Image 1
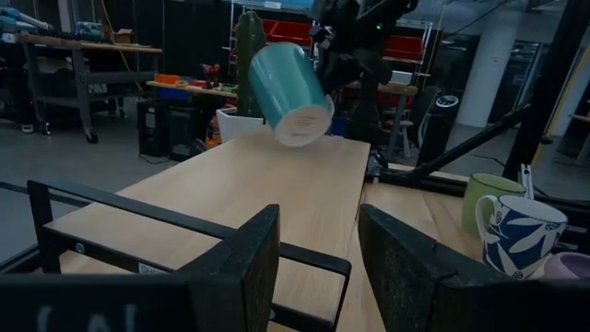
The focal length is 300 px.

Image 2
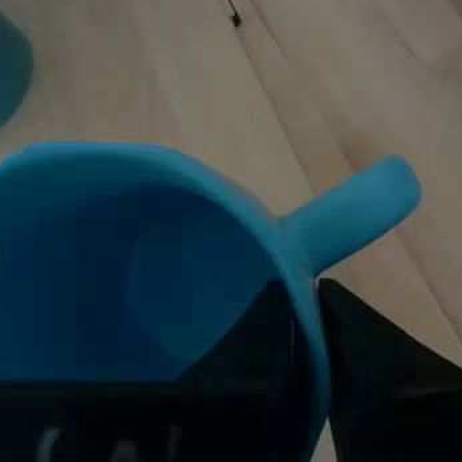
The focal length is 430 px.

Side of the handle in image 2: right.
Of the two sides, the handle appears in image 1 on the right.
